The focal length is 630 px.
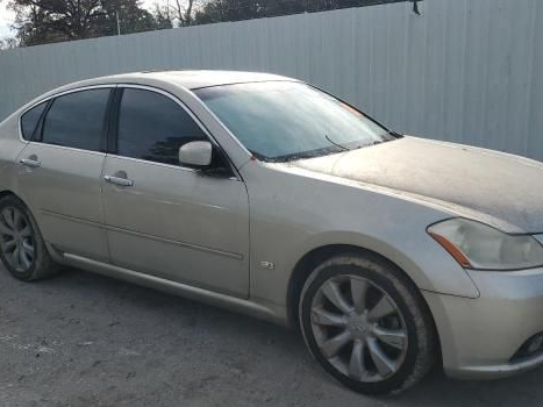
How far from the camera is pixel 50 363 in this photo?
373cm

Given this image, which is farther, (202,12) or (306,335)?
(202,12)

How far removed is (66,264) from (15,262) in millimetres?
606

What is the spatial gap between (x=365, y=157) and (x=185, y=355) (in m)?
1.60

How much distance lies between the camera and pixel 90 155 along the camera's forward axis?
440 cm

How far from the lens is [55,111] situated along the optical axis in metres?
4.87

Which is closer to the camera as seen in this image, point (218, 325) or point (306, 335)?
point (306, 335)

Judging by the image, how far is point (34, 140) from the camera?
4.92 meters

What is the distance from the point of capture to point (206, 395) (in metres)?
3.28

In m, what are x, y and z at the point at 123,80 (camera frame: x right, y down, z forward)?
(-1.03, -0.85, 4.42)

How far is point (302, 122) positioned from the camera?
4.06 metres

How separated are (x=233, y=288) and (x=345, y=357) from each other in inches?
30.9

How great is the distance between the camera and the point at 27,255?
5060 millimetres

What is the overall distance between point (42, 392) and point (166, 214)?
1214mm

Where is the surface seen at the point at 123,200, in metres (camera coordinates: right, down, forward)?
(-0.96, -0.02, 4.09)

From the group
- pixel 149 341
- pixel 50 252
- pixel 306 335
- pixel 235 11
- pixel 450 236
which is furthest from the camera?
pixel 235 11

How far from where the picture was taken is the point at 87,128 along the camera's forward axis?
4.52 meters

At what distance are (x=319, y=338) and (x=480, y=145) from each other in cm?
631

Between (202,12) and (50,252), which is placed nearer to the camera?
(50,252)

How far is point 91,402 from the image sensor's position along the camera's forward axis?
10.7ft

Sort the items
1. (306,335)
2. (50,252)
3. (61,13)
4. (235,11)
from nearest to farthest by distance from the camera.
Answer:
(306,335) < (50,252) < (235,11) < (61,13)

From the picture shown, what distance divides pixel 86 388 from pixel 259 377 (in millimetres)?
943

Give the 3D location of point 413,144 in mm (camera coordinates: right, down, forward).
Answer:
(945, -390, 4167)
